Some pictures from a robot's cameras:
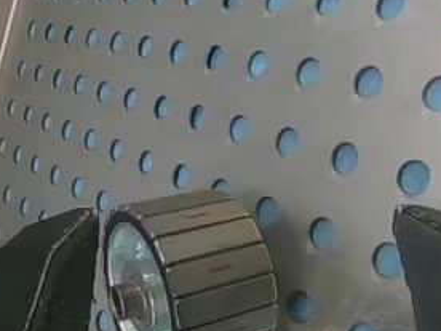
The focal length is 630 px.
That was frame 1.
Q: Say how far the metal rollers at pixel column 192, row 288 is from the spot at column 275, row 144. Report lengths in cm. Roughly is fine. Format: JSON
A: {"answer_cm": 4}
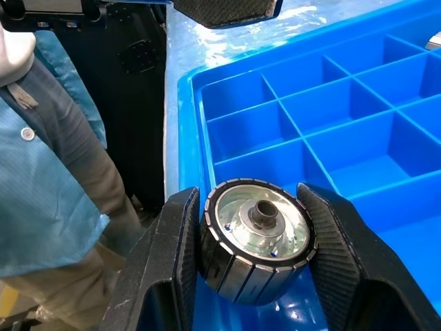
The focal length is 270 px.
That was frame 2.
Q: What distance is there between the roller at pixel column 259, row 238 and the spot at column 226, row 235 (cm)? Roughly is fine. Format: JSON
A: {"answer_cm": 1}
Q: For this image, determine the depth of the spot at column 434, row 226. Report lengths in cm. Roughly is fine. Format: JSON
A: {"answer_cm": 13}
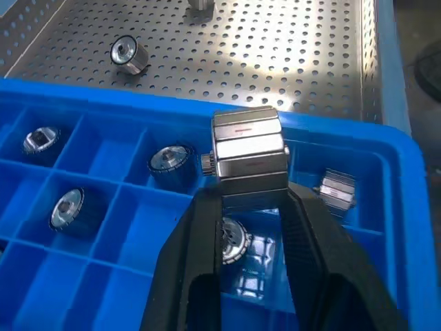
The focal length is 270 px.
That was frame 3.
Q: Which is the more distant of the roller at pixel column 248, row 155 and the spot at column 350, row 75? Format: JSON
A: {"answer": "spot at column 350, row 75"}
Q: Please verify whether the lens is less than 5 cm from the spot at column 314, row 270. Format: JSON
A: {"answer": false}
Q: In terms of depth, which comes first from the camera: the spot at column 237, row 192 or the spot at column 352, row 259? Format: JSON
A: {"answer": "spot at column 352, row 259"}
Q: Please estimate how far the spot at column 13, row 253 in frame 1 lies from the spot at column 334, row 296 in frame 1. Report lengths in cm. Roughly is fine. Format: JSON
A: {"answer_cm": 6}
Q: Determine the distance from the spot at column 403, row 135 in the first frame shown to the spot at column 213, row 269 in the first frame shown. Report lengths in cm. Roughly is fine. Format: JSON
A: {"answer_cm": 4}
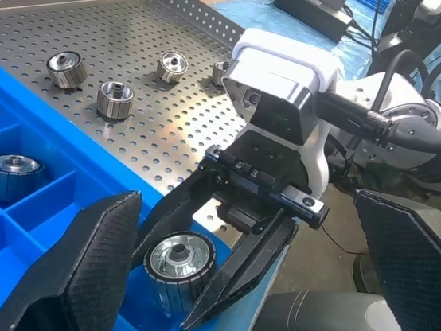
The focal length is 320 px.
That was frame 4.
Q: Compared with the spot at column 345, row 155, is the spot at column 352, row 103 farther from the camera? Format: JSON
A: {"answer": false}
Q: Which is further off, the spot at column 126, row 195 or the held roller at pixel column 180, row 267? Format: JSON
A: {"answer": "held roller at pixel column 180, row 267"}
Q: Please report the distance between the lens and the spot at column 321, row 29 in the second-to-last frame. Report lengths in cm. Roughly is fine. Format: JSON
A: {"answer_cm": 31}
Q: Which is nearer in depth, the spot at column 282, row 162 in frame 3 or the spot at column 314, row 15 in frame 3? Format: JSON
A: {"answer": "spot at column 282, row 162 in frame 3"}
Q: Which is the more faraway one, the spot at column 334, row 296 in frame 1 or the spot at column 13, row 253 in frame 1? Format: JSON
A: {"answer": "spot at column 334, row 296 in frame 1"}
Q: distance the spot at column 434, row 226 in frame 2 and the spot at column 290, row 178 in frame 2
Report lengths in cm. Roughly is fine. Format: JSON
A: {"answer_cm": 7}
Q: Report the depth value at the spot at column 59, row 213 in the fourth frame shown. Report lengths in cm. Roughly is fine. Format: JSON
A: {"answer_cm": 22}
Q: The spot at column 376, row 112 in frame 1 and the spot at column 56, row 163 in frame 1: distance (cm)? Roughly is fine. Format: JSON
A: {"answer_cm": 11}
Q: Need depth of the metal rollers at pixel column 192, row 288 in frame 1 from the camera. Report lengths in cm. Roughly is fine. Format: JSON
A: {"answer_cm": 11}
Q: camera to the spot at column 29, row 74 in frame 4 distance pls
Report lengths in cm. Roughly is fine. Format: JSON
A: {"answer_cm": 32}
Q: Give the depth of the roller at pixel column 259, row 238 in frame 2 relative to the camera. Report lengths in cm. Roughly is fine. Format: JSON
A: {"answer_cm": 8}
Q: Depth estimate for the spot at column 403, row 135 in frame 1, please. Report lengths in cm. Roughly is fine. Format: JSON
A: {"answer_cm": 11}
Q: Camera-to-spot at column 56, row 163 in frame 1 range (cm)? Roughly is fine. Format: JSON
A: {"answer_cm": 20}
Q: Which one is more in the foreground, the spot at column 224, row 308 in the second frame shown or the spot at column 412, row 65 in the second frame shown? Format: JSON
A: {"answer": "spot at column 224, row 308 in the second frame shown"}
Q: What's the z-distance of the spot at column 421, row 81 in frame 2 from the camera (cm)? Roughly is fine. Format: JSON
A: {"answer_cm": 19}
